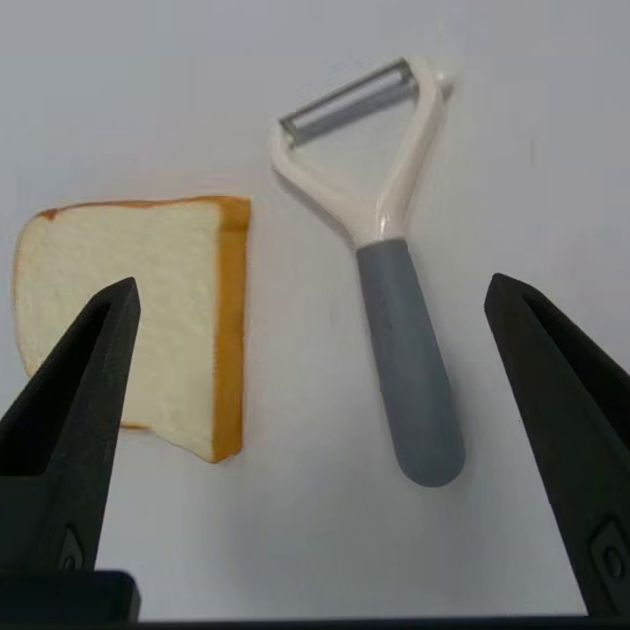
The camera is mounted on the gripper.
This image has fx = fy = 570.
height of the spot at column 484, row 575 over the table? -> approximately 0.0 centimetres
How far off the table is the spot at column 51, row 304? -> approximately 2.1 centimetres
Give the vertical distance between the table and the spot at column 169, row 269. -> approximately 2.1 centimetres
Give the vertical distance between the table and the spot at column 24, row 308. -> approximately 2.1 centimetres
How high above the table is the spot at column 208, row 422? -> approximately 2.1 centimetres
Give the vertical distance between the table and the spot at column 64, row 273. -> approximately 2.1 centimetres
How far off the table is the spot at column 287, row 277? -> approximately 0.0 centimetres
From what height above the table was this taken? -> approximately 20.1 centimetres
